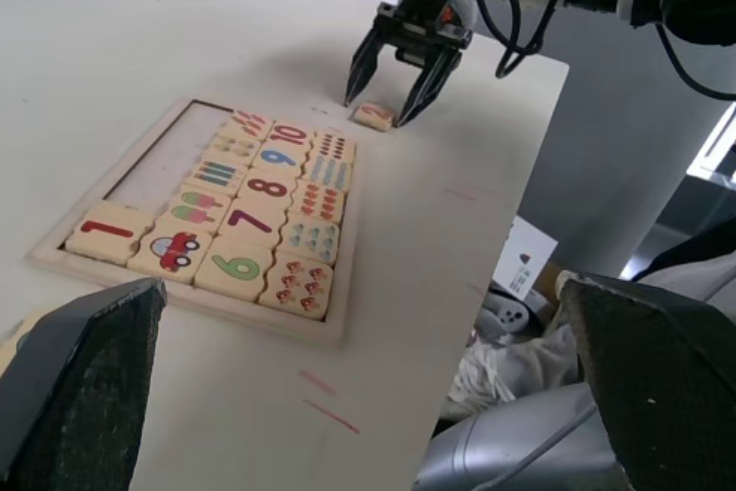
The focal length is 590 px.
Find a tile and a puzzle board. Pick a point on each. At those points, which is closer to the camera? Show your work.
Tile: pixel (235, 267), depth ≈ 25.2 cm
Puzzle board: pixel (230, 203), depth ≈ 29.6 cm
Depths: 25.2 < 29.6
Answer: tile
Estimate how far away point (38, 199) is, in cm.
26.3
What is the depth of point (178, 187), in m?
0.299
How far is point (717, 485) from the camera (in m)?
0.067
